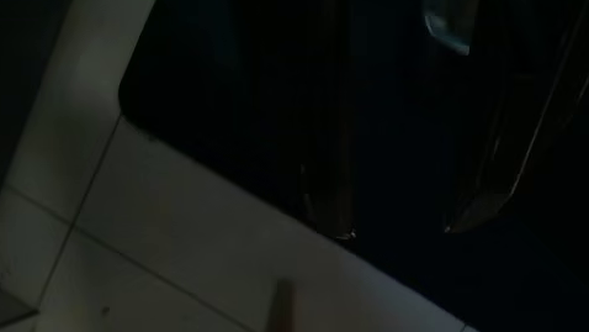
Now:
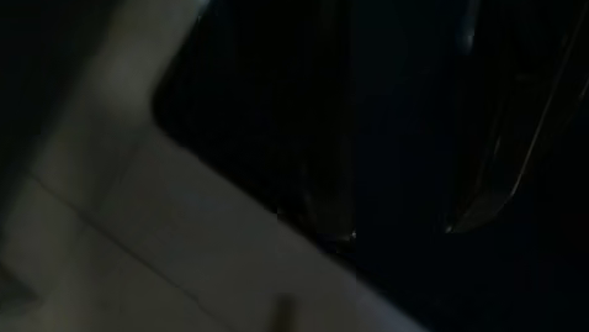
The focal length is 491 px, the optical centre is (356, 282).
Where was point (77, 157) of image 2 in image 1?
[51, 163]
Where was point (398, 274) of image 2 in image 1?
[392, 244]
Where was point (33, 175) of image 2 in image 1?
[11, 187]
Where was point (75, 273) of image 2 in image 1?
[67, 281]
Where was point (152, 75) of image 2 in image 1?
[115, 68]
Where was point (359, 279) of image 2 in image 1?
[353, 254]
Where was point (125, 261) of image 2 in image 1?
[115, 263]
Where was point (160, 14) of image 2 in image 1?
[115, 2]
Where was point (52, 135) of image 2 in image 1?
[23, 143]
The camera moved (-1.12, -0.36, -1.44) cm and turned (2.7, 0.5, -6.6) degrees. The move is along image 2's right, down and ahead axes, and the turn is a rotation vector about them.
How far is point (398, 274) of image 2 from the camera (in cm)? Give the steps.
Match in image 1: (392, 244)
Lens distortion: small
Corrected for the turn = (392, 244) rotated by (-2.7, -0.5, 6.6) degrees = (390, 271)
Disparity in x = 390 - 398 = -8 px, too small to triangulate
Depth by eye ≈ 70.2 cm
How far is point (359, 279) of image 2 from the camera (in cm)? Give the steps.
Match in image 1: (353, 254)
Lens distortion: small
Corrected for the turn = (353, 254) rotated by (-2.7, -0.5, 6.6) degrees = (351, 277)
Disparity in x = 351 - 359 = -8 px, too small to triangulate
Depth by eye ≈ 70.9 cm
